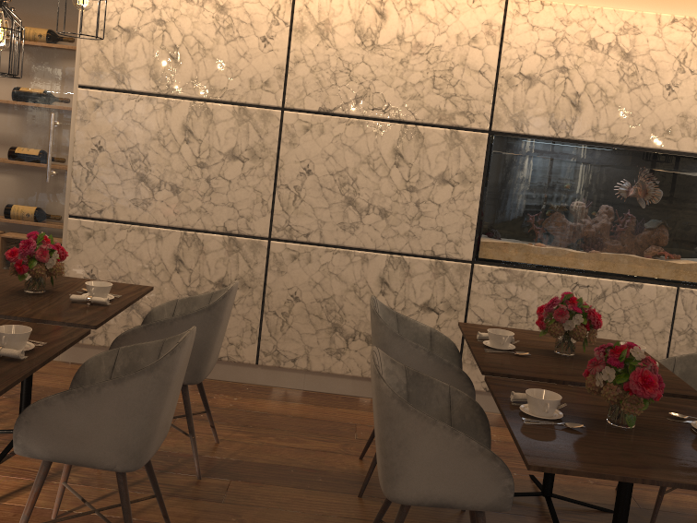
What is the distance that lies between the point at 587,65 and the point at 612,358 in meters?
2.53

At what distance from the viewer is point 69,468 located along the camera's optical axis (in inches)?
122

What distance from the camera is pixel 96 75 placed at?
15.9 ft

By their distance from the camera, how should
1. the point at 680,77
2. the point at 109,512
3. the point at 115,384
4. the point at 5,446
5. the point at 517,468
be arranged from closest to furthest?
the point at 115,384 < the point at 109,512 < the point at 5,446 < the point at 517,468 < the point at 680,77

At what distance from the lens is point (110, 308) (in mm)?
3654

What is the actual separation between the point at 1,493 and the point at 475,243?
115 inches

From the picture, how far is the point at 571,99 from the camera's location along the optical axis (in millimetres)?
4801

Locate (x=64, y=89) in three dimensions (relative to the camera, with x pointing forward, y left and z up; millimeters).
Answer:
(4913, 1726, 1049)

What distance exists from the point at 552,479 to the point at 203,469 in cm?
162

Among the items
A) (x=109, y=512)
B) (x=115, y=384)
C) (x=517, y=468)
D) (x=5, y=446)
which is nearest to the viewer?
(x=115, y=384)

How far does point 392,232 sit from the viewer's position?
495 cm

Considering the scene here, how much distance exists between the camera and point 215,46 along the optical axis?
4.81 meters

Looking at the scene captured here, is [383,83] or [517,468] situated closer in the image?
[517,468]

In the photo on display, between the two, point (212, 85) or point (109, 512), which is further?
point (212, 85)

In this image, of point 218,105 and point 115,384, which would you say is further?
point 218,105

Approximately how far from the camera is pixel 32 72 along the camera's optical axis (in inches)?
193

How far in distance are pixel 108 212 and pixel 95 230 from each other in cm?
14

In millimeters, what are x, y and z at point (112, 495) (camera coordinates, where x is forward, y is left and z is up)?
(3451, 990, -978)

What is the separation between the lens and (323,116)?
4855 millimetres

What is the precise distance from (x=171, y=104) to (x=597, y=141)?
255 centimetres

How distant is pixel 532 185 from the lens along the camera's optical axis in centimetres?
490

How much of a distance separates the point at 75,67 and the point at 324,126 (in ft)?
5.10

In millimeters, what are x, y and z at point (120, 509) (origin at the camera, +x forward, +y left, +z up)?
(3340, 924, -1002)
